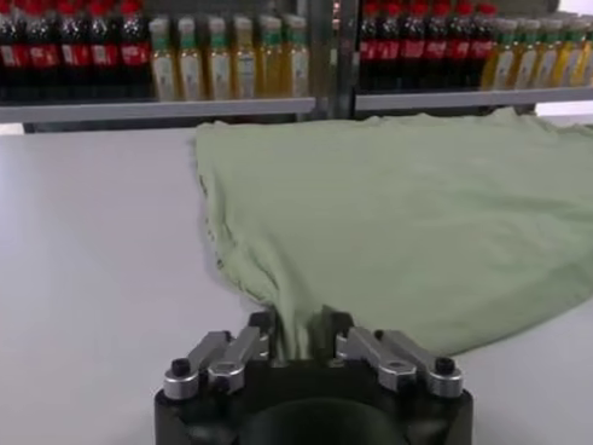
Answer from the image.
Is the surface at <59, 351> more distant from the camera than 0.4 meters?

no

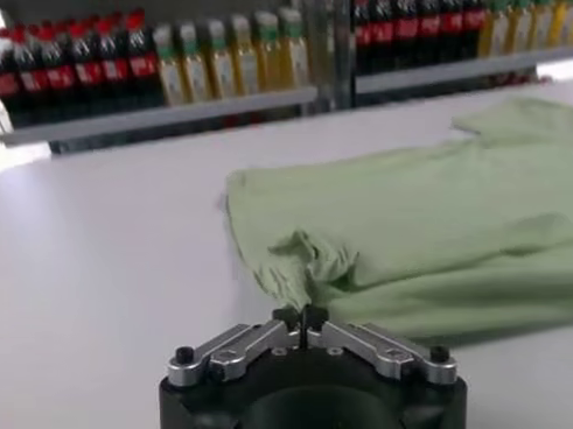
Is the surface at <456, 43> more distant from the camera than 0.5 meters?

yes

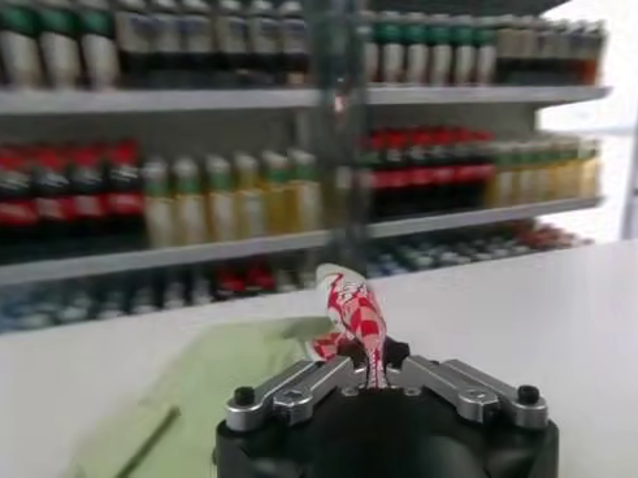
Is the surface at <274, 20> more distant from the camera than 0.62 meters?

yes

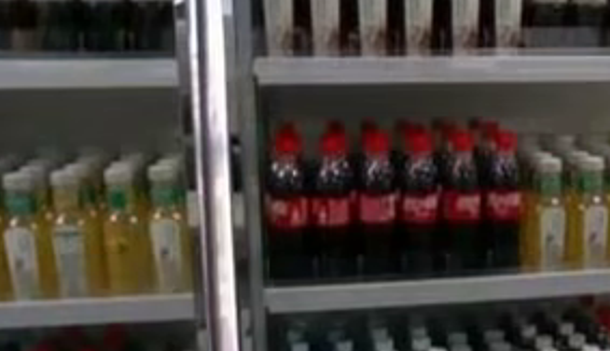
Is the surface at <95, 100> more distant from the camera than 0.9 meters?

yes

